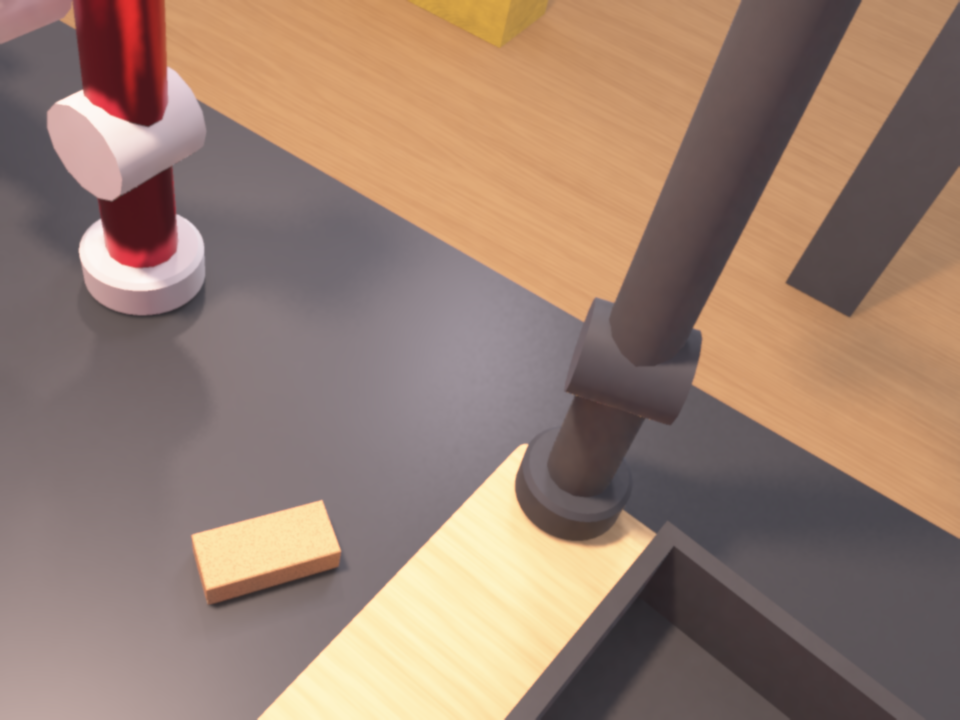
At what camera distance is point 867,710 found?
55.5 cm

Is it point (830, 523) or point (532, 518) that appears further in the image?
point (830, 523)

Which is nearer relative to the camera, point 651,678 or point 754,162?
point 754,162

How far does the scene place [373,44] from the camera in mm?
2596

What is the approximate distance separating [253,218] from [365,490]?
0.286 m

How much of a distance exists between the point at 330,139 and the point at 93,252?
5.446ft

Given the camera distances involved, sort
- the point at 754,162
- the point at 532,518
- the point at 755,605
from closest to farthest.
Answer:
the point at 754,162, the point at 755,605, the point at 532,518

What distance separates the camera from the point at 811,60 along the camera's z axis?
0.405 meters

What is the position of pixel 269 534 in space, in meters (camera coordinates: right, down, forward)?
(-0.135, 0.112, 0.602)

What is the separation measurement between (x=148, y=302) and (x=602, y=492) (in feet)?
1.199

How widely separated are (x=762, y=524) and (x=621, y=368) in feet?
0.786

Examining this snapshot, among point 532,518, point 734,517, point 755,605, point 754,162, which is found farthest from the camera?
point 734,517

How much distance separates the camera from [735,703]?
608 mm

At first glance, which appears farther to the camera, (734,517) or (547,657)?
(734,517)

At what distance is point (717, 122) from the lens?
0.436 metres

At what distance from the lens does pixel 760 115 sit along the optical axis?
0.423 meters

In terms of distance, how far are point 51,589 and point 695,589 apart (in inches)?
15.76

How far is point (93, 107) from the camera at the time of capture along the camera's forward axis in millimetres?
597

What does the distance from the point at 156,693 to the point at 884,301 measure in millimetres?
2139

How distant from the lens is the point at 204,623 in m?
0.580

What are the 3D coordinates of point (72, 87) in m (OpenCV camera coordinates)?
(-0.380, -0.254, 0.877)

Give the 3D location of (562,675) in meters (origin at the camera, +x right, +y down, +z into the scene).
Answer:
(0.046, 0.175, 0.522)

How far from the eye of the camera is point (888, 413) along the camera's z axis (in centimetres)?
206.1
